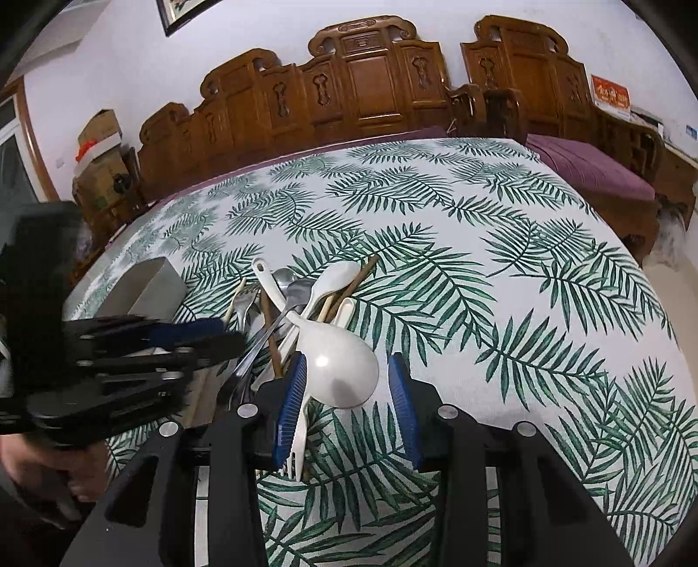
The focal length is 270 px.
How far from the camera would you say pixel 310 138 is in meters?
1.17

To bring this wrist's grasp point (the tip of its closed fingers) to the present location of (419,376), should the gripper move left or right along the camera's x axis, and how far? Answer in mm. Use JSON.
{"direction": "right", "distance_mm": 47}

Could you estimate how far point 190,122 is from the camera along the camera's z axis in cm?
120.6

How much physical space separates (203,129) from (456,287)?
5.594ft

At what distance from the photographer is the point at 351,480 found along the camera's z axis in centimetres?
13.0

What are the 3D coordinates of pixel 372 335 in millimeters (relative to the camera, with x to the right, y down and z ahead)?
(19, 31, 203)

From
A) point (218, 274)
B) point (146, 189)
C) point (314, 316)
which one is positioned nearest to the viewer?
point (314, 316)

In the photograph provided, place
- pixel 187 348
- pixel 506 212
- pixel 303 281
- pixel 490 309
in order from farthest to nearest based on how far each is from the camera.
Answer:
pixel 506 212 > pixel 303 281 > pixel 490 309 > pixel 187 348

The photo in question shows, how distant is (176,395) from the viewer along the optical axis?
0.09m

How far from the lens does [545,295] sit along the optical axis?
184mm

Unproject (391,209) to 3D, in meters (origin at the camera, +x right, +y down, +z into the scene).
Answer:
(0.057, -0.110, 0.332)

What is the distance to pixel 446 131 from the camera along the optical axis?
3.097 ft

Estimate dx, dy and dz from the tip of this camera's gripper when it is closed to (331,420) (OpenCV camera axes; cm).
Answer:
(-1.2, 4.5, 3.2)

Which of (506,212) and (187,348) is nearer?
(187,348)

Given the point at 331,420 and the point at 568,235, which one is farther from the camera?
the point at 568,235

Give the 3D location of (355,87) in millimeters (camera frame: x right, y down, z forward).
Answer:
(37, -970, 990)

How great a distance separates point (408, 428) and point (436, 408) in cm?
1.2

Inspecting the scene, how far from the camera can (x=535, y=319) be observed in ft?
0.57

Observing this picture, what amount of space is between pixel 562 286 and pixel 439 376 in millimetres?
147

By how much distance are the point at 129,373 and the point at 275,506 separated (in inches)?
4.50

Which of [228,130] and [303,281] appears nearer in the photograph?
[303,281]

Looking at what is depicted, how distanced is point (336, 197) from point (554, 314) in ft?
1.10

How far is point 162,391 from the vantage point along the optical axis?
87 mm

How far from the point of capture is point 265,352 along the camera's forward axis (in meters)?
0.21

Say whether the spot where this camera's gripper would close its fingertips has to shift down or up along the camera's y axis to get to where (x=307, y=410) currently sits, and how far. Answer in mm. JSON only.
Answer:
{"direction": "down", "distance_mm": 42}

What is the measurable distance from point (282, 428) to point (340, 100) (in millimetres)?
1366

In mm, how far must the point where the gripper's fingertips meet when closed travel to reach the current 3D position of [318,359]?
47
